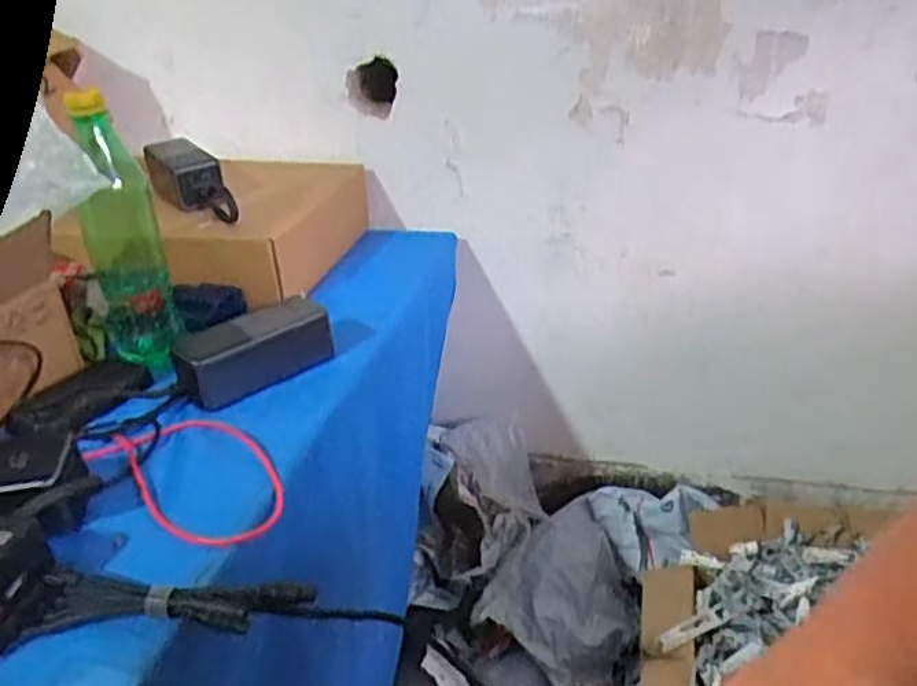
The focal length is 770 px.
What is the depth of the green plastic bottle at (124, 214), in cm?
66.8
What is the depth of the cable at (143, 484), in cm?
55.2
